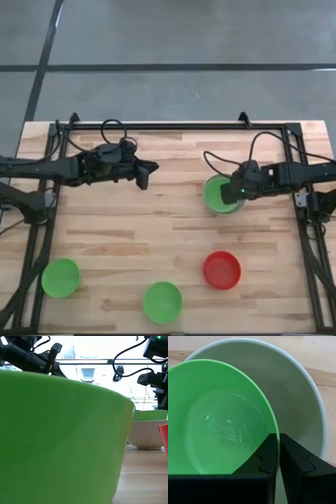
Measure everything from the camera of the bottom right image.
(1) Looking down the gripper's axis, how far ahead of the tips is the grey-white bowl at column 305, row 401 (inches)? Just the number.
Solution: 3.4
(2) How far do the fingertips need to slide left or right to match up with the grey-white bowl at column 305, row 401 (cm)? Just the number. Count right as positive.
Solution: 3.7
